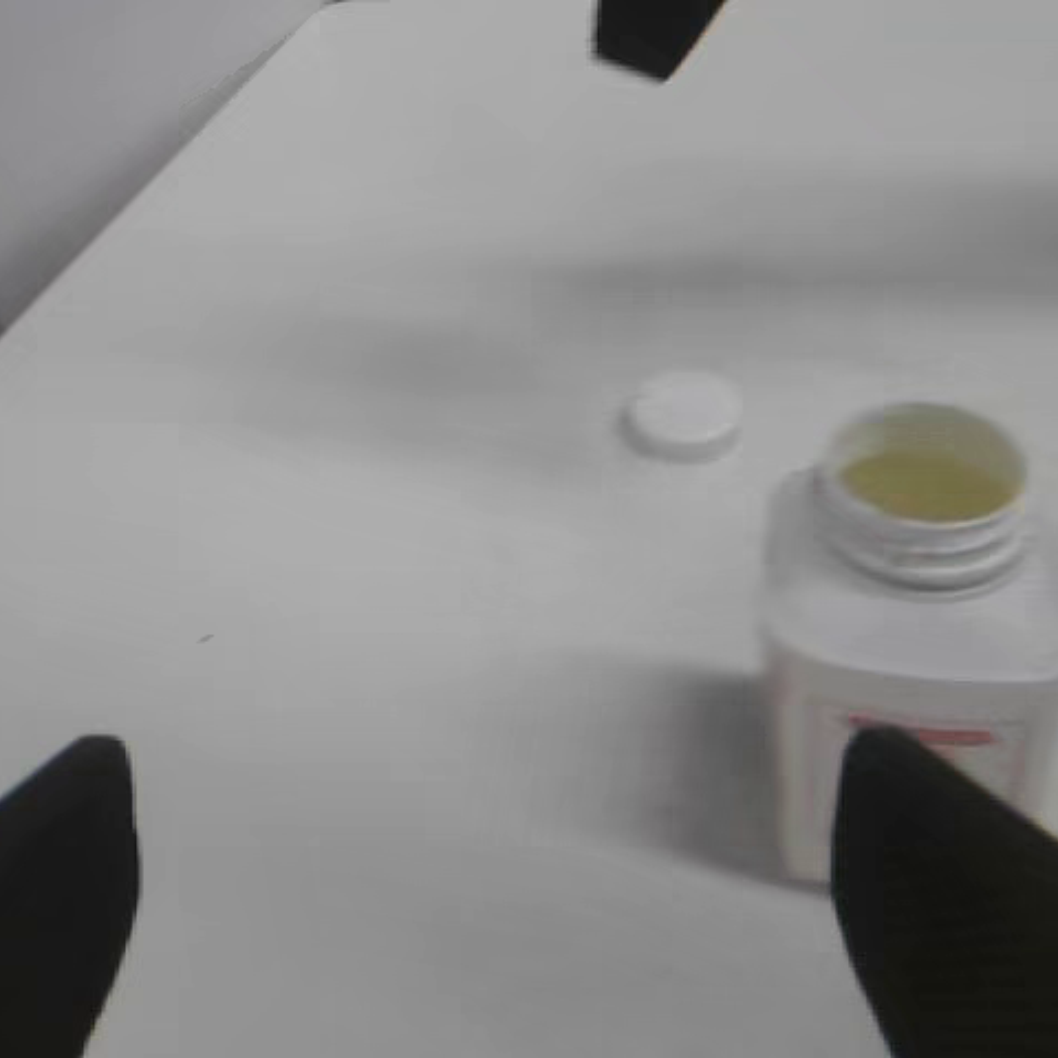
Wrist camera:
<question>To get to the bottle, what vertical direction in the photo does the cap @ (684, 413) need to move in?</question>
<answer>Down.</answer>
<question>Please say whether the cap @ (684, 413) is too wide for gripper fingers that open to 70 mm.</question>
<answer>No.</answer>
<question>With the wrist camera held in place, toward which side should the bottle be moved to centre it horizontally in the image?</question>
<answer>Left.</answer>
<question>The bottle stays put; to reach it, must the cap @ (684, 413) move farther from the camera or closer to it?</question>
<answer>Closer.</answer>
